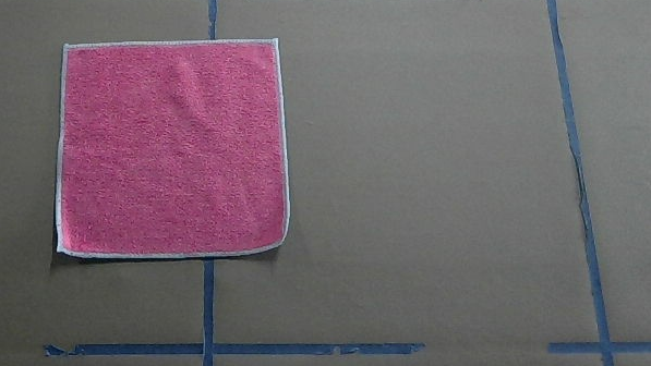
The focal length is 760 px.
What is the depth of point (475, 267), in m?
0.79
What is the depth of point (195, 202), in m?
0.80
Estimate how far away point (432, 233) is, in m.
0.80
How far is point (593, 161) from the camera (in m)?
0.83
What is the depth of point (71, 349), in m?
0.76
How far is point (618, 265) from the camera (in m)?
0.79
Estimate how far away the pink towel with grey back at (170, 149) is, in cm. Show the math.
Opposite edges: (167, 42), (173, 256)
Real size ≈ 23.9 cm
Size in the image = √((173 − 167)² + (256 − 42)²) = 214 px
Depth = focal length × real size ÷ size in the image = 760 × 23.9 ÷ 214 = 84.9 cm
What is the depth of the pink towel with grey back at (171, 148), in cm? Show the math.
Opposite edges: (57, 151), (285, 145)
Real size ≈ 24.7 cm
Size in the image = √((285 − 57)² + (151 − 145)²) = 228 px
Depth = focal length × real size ÷ size in the image = 760 × 24.7 ÷ 228 = 82.3 cm
